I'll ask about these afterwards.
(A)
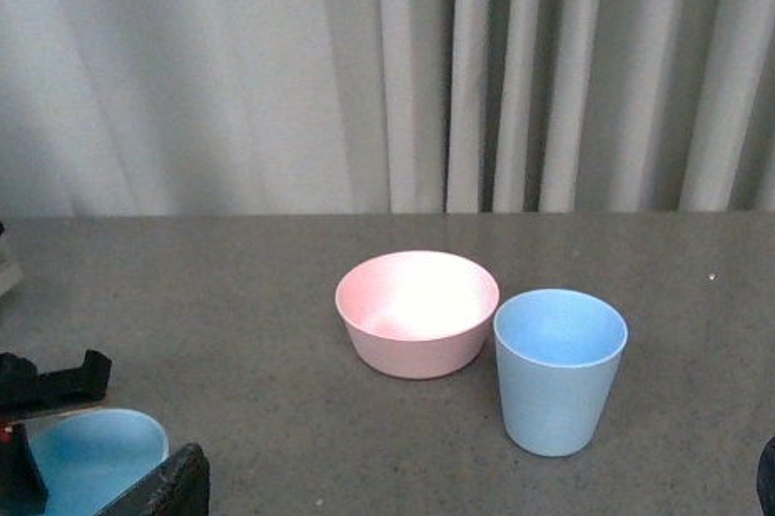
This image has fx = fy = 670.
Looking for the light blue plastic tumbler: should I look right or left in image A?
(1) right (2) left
1
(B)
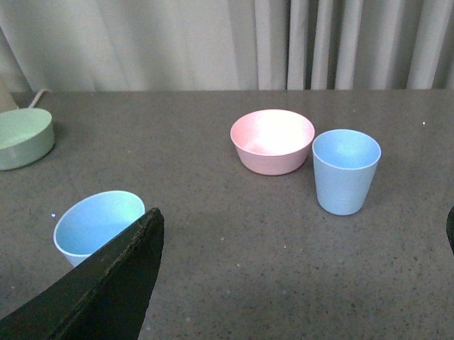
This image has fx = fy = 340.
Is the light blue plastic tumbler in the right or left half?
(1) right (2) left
1
